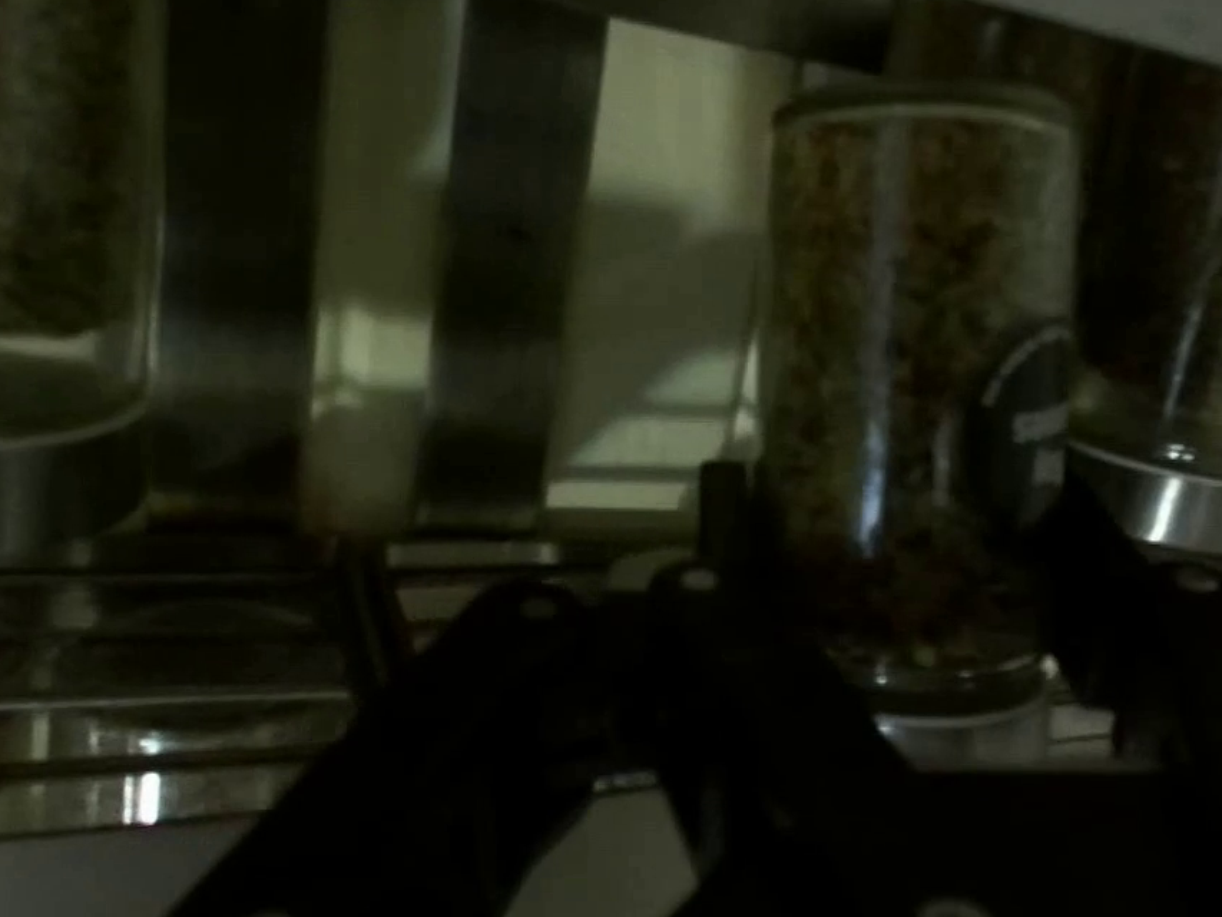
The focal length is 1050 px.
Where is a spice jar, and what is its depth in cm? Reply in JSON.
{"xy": [924, 169], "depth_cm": 13.3}
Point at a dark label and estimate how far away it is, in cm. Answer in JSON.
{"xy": [1019, 410], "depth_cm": 13.8}
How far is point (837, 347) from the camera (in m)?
0.14
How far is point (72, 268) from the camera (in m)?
0.11
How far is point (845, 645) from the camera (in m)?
0.14
